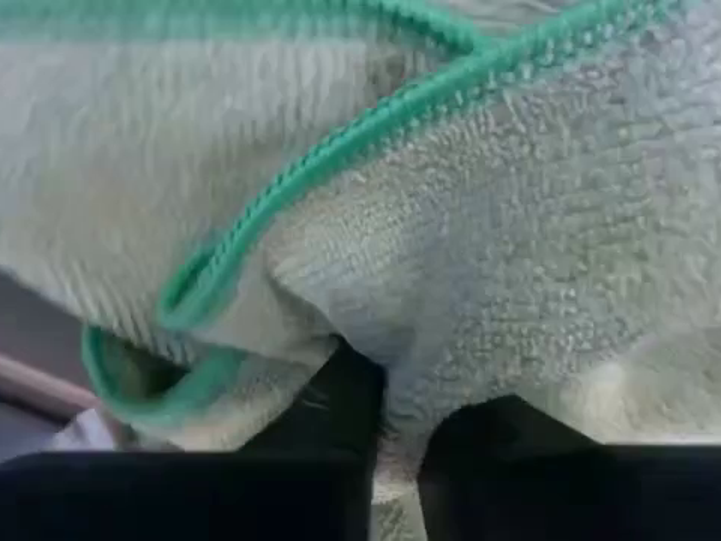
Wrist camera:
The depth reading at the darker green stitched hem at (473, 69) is 3 inches.
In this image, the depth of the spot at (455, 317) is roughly 3 inches.
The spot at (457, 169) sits 3 inches from the camera.
